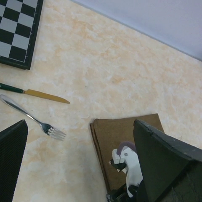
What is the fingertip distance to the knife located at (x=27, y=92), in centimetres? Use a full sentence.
The knife located at (x=27, y=92) sits 29.3 cm from the gripper's fingertips.

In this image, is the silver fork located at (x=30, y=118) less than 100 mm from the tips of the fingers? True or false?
False.

